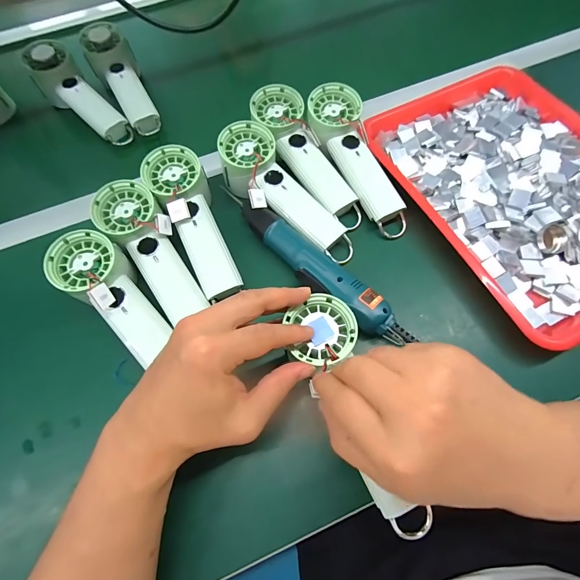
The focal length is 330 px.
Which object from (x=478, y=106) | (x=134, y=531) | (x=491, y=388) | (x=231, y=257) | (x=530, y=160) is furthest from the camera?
(x=478, y=106)

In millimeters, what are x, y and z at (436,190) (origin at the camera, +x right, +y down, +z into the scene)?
(168, -115, 377)

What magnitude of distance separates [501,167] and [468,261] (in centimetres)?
14.2

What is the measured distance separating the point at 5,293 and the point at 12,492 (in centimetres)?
24.4

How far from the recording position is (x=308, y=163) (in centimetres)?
38.3

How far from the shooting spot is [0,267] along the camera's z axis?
421mm

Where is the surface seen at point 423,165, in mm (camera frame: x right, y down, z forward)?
(161, -149, 394)

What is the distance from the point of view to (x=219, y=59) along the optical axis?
1.192 m

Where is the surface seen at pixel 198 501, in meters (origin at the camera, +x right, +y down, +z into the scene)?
(-0.077, 0.176, 0.274)

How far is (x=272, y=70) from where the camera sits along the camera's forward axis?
1255mm

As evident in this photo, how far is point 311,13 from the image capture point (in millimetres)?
1161

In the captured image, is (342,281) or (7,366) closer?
(342,281)

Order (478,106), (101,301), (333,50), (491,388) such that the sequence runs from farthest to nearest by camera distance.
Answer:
(333,50) → (478,106) → (101,301) → (491,388)

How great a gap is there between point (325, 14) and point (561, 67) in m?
0.868

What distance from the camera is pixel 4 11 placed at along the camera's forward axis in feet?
2.404

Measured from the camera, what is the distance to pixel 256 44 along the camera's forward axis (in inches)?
46.72

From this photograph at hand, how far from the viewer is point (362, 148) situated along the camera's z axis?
15.02 inches

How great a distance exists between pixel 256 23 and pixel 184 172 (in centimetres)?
111.8

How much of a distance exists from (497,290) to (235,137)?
1.048 ft

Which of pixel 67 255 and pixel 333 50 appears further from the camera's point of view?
pixel 333 50

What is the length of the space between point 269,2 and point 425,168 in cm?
113.0

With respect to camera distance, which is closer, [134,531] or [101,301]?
[134,531]

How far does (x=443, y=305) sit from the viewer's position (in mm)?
344
